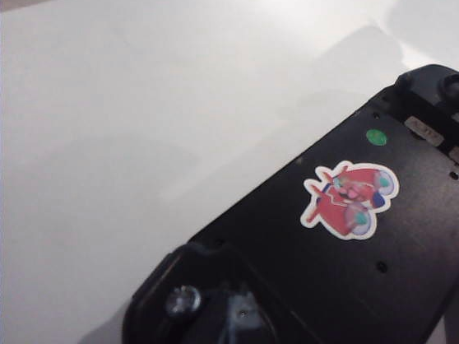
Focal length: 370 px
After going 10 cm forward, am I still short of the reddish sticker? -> nope
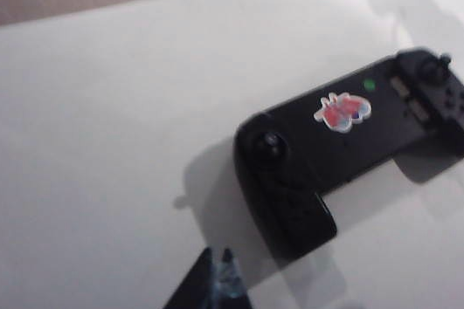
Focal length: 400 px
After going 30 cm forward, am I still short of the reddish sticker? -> nope
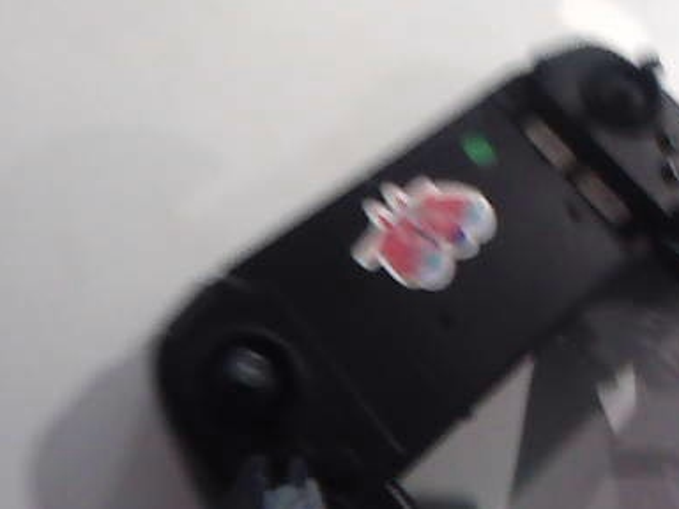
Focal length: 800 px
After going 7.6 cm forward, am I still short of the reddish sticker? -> yep
